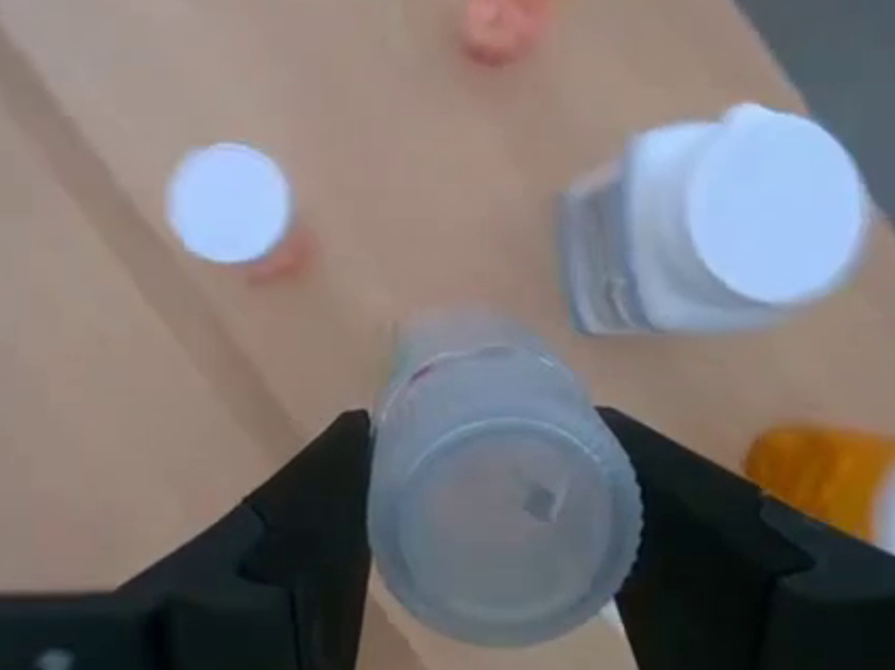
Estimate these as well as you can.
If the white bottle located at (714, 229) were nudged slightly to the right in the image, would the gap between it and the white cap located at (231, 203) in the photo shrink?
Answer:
No.
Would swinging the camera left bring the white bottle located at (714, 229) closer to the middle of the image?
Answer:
No.
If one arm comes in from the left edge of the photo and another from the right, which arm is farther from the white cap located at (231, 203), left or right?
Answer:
Right.
